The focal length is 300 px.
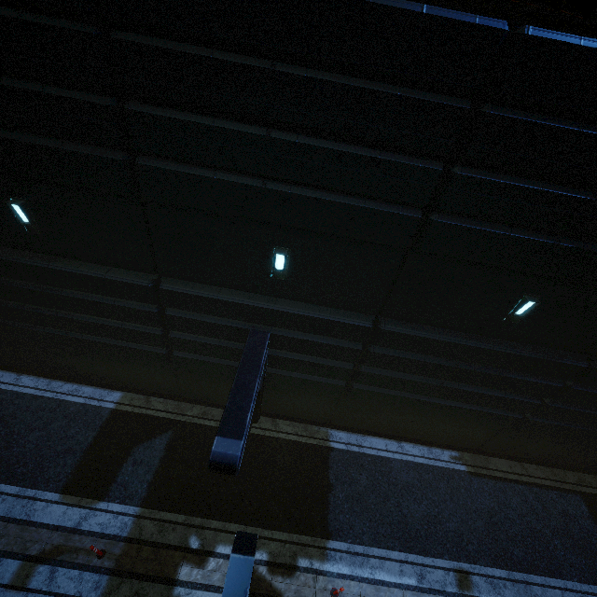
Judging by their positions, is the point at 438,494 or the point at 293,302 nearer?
the point at 293,302

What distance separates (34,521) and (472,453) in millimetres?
14828

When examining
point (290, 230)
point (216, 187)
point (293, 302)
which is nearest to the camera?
point (216, 187)

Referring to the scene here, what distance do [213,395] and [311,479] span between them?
4642 mm

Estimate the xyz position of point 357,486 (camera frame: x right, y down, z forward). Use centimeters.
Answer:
(206, 654, 1039)

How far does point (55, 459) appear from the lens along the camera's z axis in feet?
31.6

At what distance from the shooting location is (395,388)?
9.62 m

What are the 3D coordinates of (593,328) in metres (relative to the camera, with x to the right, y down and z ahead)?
(7.45, 0.76, 7.53)

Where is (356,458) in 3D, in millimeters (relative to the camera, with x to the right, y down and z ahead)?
(2168, 5950, 11102)

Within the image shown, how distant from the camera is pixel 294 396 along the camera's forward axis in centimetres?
1094

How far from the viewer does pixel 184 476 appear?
983 cm

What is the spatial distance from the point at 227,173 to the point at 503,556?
45.2 ft

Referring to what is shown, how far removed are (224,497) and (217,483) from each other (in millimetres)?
477

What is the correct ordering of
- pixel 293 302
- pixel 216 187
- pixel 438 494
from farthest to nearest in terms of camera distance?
pixel 438 494
pixel 293 302
pixel 216 187

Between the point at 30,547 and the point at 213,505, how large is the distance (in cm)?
473

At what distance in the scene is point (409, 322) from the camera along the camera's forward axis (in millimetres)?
8250

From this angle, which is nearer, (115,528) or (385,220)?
(385,220)

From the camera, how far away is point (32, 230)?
24.3ft

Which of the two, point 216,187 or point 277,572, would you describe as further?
point 277,572

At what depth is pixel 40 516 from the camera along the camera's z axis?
28.1 feet

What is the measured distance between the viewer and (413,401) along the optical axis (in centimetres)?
998

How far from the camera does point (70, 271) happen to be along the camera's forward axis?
787 cm

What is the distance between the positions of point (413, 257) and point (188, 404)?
32.4 feet
